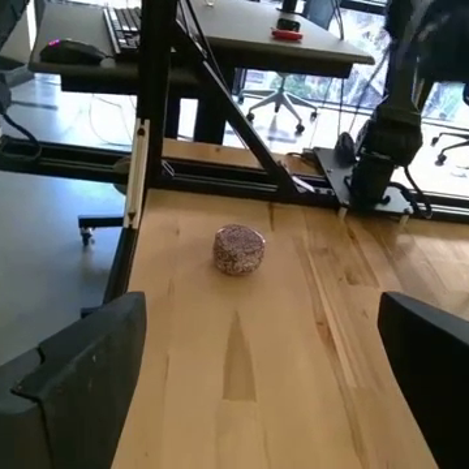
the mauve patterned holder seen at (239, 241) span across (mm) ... 58
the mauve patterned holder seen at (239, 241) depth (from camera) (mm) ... 510
